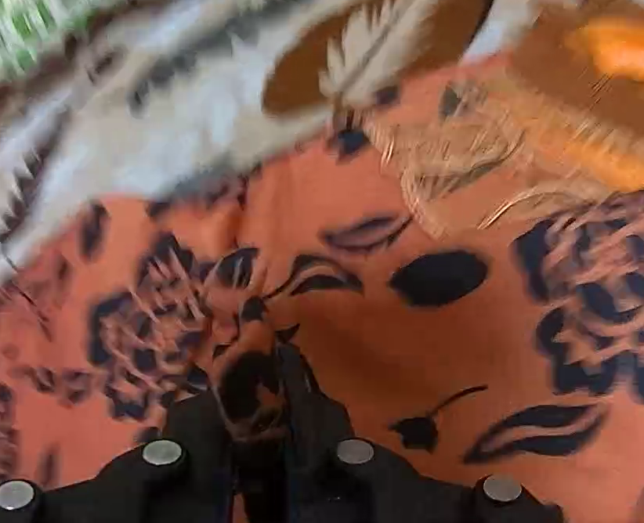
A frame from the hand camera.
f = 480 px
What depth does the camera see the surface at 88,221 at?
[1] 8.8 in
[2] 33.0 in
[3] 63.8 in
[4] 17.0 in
[1] 8.8 in
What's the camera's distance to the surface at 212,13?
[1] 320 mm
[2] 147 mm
[1] 320 mm
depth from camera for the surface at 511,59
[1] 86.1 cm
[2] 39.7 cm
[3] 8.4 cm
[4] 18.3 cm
[4] 18.3 cm
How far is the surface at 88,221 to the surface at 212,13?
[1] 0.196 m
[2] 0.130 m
[1] 0.196 m
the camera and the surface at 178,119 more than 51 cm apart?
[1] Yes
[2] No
[2] No
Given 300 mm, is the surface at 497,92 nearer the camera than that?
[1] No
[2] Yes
[2] Yes
